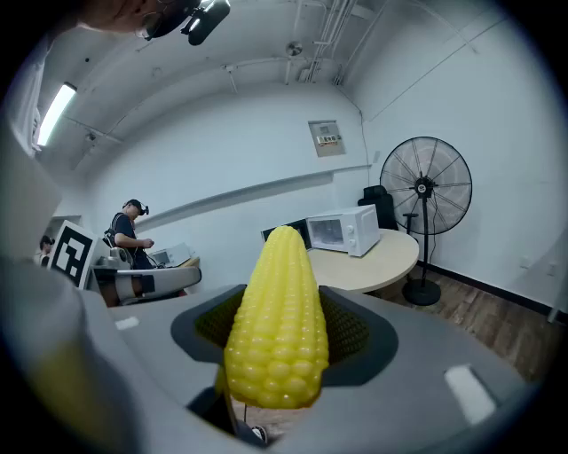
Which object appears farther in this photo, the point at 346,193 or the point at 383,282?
the point at 346,193

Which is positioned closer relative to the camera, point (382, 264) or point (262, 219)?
point (382, 264)

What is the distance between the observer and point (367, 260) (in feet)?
2.062

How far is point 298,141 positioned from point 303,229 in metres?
1.266

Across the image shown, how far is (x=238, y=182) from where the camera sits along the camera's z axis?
5.157 feet

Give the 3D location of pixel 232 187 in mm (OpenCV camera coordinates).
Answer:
(-638, -446, 1571)

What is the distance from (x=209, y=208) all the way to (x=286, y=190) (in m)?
1.068

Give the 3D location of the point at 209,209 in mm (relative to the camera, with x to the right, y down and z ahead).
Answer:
(-1024, -188, 1676)

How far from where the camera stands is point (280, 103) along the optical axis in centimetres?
150.8

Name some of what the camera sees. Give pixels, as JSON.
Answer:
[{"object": "microwave", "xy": [342, 231]}, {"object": "corn", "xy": [275, 318]}]

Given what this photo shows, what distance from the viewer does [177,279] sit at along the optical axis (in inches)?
5.32

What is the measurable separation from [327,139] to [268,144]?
83.9cm

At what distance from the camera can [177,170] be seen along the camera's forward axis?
4.819ft

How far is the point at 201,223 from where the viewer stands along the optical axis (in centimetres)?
167.8

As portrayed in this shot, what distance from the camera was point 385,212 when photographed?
1.590 m

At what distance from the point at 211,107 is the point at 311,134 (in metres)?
1.497

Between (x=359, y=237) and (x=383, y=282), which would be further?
(x=359, y=237)

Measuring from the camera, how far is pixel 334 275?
0.601 m
